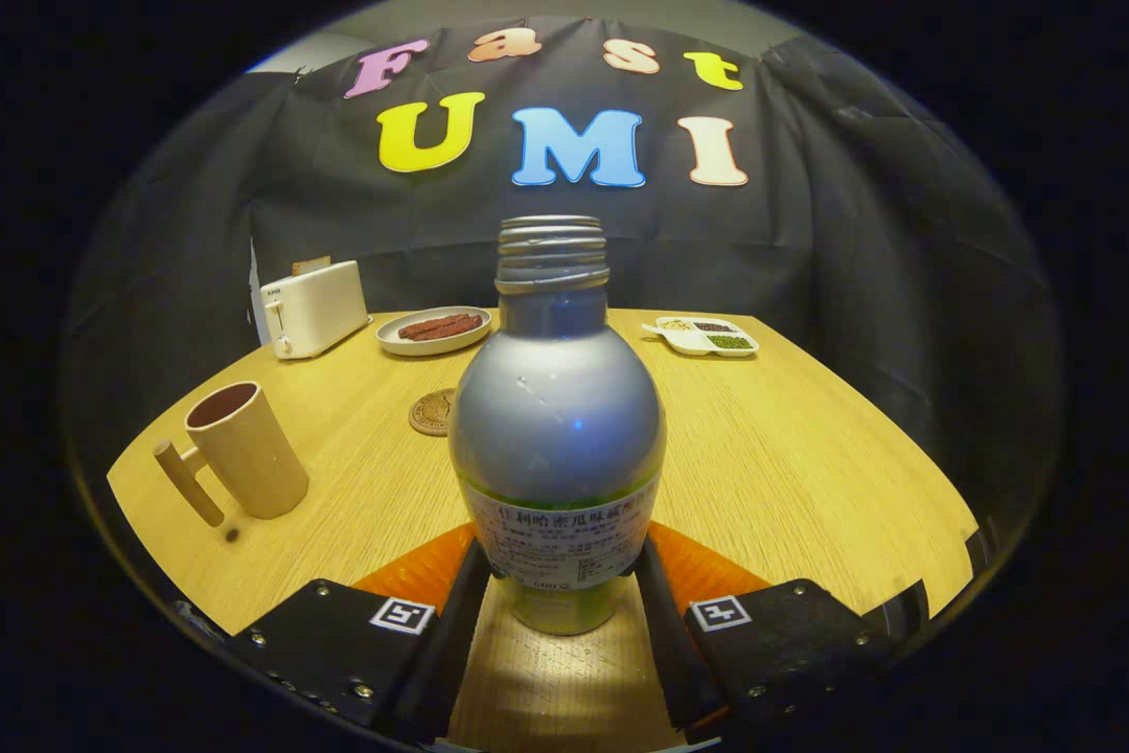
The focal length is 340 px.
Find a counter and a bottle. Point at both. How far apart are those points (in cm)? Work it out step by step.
Counter: pixel (808, 460), depth ≈ 23.6 cm
Bottle: pixel (557, 429), depth ≈ 7.4 cm
Difference in the image plane ≈ 22.0 cm
Depth difference = 23.6 - 7.4 = 16.2 cm
Total distance = √(difference in the image plane² + depth difference²) = √(22.0² + 16.2²) = 27.3 cm
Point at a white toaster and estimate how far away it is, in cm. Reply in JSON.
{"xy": [315, 310], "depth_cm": 48.1}
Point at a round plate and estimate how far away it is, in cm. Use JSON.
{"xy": [405, 345], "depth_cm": 45.6}
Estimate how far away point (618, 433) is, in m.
0.078
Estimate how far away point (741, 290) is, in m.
0.715
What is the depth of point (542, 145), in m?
0.629
